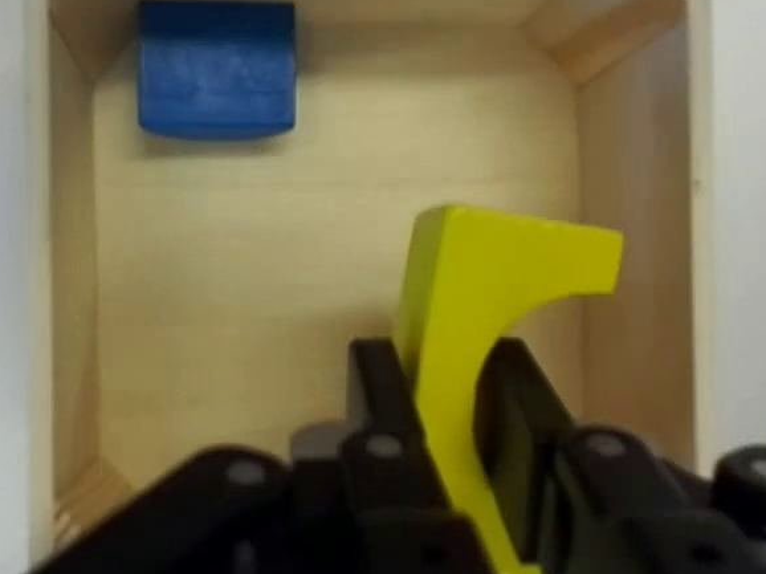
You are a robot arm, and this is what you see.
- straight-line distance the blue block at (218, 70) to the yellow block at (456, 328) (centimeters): 9.3
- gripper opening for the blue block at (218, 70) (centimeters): 3.6
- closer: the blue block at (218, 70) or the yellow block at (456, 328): yellow block
